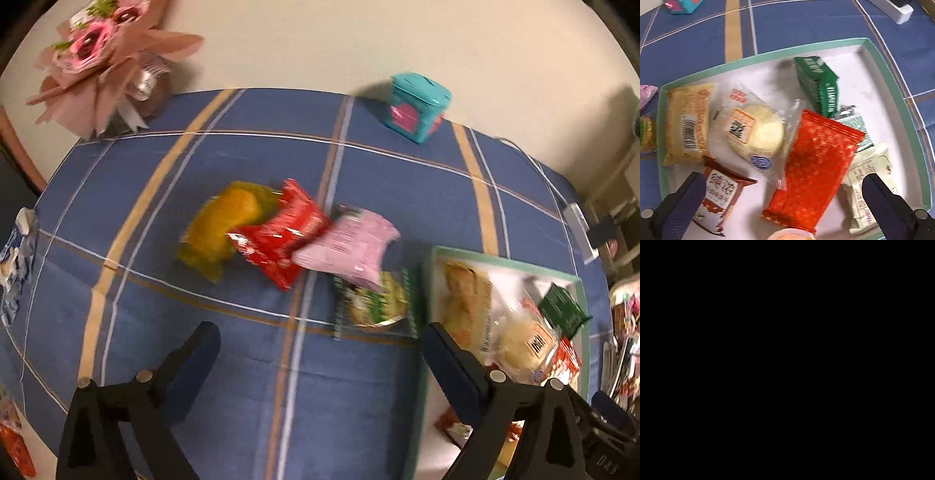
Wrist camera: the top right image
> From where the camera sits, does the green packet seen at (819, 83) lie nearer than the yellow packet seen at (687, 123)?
yes
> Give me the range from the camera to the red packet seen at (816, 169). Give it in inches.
about 6.3 inches
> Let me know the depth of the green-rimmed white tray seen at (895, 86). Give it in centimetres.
about 19.4 centimetres
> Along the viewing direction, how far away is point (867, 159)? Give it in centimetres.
about 17.0 centimetres
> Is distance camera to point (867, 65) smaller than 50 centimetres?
yes
